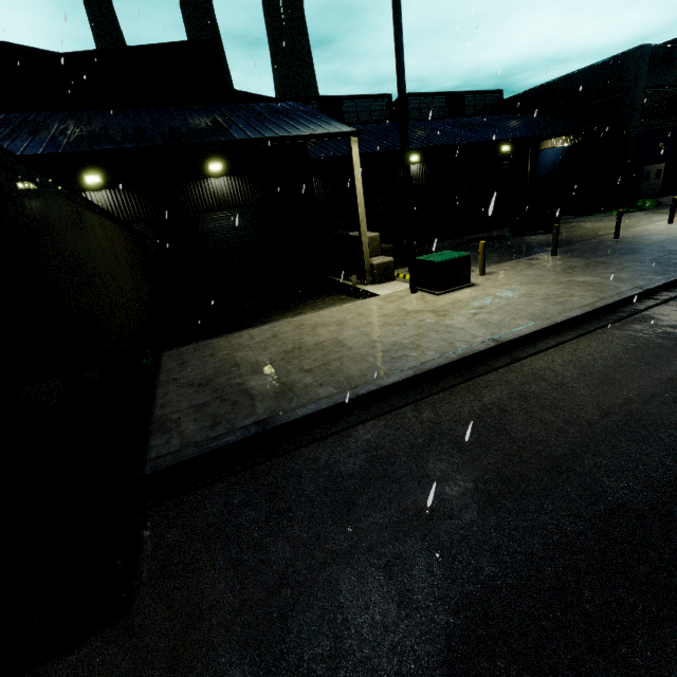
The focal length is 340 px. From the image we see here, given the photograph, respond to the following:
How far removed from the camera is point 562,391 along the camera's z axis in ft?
18.5

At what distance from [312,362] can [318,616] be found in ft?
15.9

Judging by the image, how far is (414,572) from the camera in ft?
10.8

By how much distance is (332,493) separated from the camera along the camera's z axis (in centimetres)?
434

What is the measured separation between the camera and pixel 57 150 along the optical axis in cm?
933

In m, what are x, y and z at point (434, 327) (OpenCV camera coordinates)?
(2.36, -0.27, 8.34)

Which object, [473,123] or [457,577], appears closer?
[457,577]

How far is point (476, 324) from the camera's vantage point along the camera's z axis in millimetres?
8148

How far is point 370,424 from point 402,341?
282 cm

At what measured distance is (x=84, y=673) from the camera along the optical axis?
2912mm

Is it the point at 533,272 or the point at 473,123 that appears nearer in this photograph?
the point at 533,272

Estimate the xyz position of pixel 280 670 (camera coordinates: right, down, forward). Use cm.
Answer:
(-47, 269, 274)

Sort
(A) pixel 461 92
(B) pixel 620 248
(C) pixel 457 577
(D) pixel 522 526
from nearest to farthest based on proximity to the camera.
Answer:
1. (C) pixel 457 577
2. (D) pixel 522 526
3. (B) pixel 620 248
4. (A) pixel 461 92

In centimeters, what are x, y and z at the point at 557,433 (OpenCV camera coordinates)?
(309, 133, 477)

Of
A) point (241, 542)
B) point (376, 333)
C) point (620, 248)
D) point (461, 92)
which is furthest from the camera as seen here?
point (461, 92)

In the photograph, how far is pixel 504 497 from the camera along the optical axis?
393cm

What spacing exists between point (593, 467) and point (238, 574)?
431 cm

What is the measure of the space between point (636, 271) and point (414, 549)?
448 inches

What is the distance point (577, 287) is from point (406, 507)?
890 centimetres

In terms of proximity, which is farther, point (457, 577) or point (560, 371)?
point (560, 371)

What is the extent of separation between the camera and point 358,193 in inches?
511

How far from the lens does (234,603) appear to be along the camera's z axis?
3.27 m

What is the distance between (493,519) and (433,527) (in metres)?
0.66
